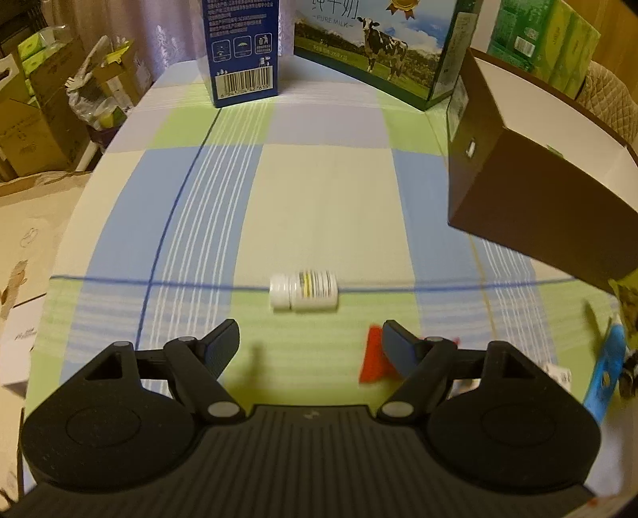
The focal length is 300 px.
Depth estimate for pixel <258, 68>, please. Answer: Looks like 0.325 m.
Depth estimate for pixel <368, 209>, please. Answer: Looks like 0.272 m.
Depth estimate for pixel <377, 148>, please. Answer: Looks like 0.320 m.
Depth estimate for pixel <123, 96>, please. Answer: Looks like 0.670 m.
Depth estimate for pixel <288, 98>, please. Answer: Looks like 0.370 m.
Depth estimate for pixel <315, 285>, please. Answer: Looks like 0.204 m.
